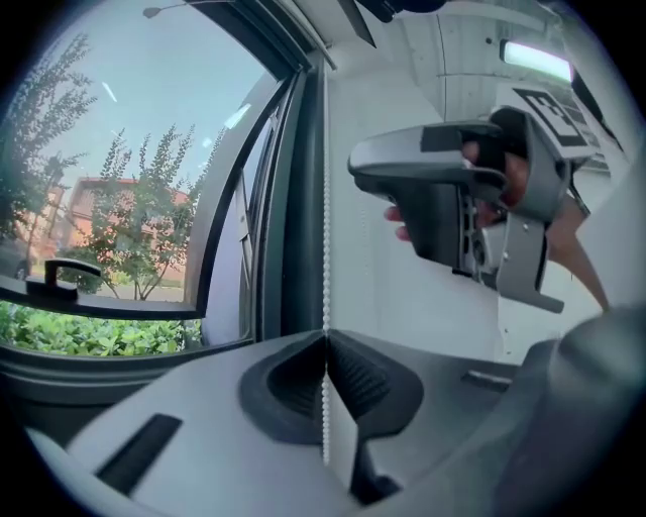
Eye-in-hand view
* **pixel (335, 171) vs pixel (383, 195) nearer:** pixel (383, 195)
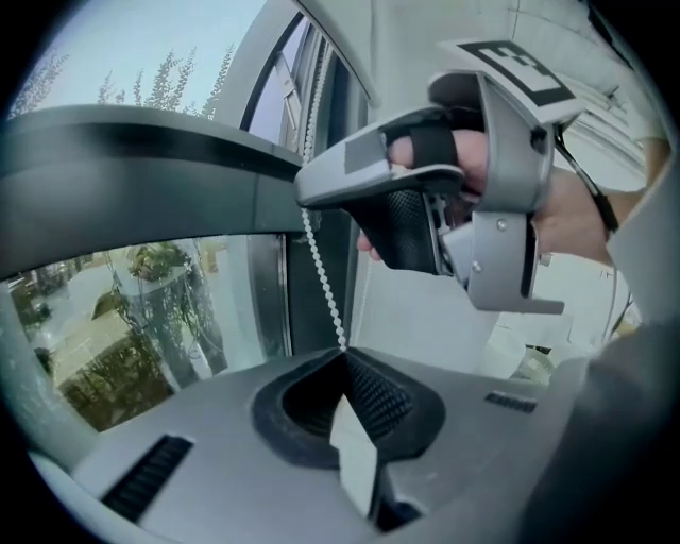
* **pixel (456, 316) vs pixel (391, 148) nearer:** pixel (391, 148)
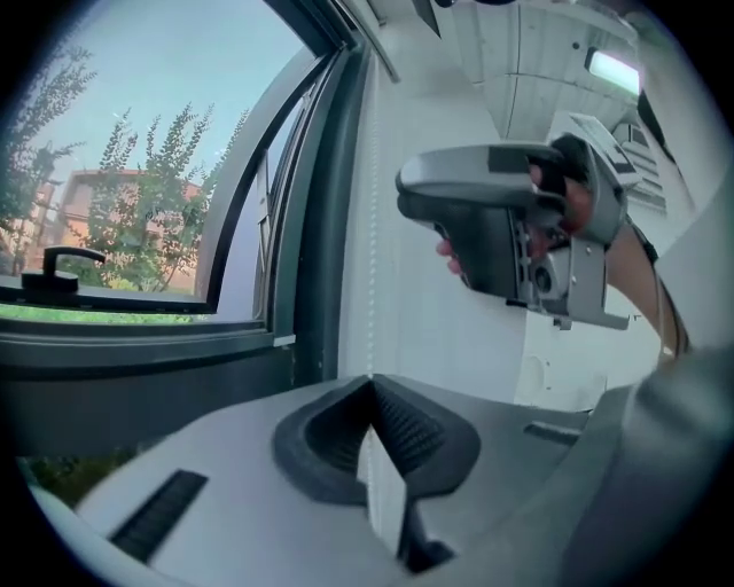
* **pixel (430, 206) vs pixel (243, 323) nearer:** pixel (430, 206)
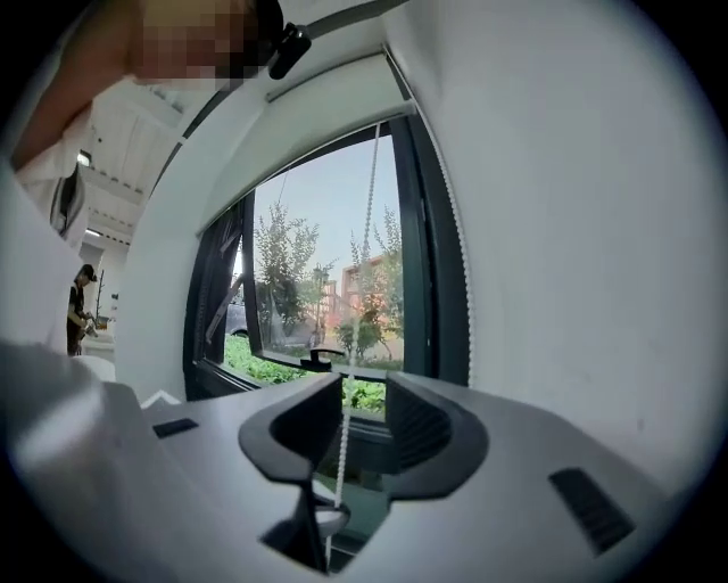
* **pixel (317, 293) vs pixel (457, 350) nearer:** pixel (457, 350)
